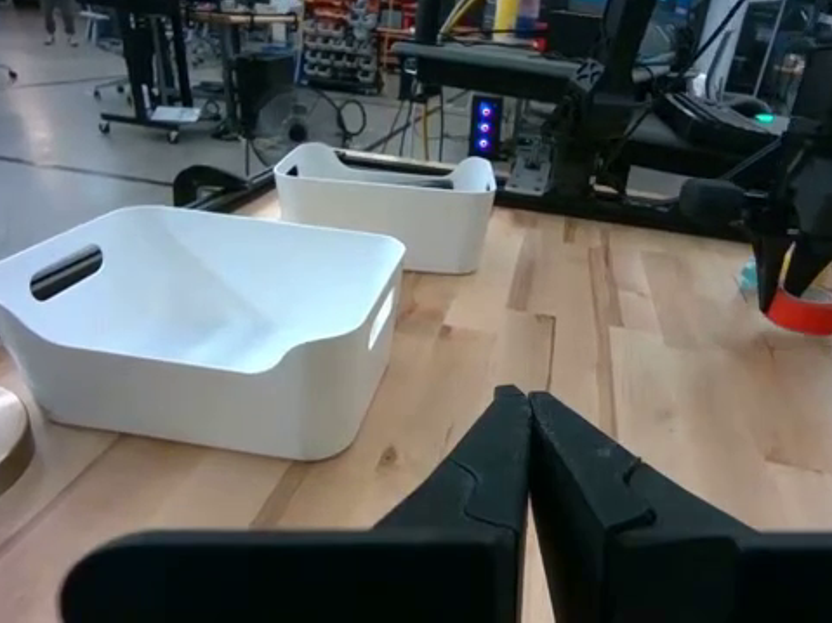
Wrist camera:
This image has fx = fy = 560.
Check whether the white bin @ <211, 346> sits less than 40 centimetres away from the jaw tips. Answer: Yes.
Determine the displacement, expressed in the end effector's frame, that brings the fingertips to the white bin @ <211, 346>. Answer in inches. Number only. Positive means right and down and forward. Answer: -7.4, 3.6, 9.8
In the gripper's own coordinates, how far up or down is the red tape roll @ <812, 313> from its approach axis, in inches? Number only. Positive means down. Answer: 4.0
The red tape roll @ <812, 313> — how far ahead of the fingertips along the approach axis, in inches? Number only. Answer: 13.6
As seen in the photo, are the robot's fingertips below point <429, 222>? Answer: Yes.
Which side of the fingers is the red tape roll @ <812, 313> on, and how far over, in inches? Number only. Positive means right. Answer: 10.6
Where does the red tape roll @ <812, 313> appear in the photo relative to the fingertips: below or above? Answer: Above.
